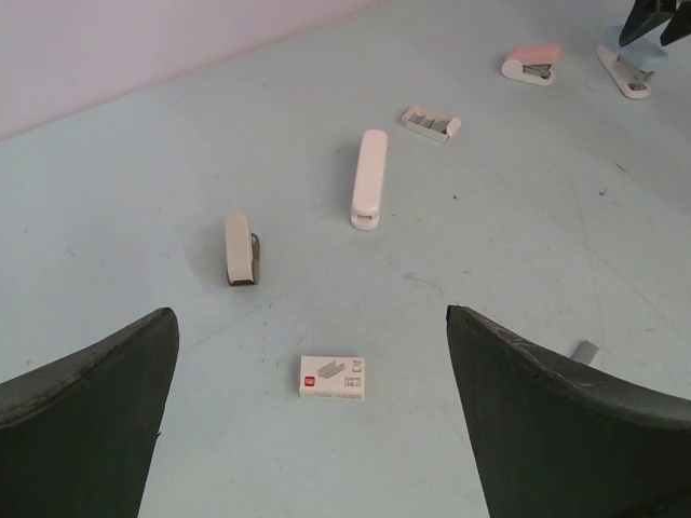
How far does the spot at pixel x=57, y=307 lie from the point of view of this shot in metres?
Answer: 0.441 m
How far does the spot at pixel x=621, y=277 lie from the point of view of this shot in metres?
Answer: 0.458 m
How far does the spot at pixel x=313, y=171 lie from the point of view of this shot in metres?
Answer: 0.537 m
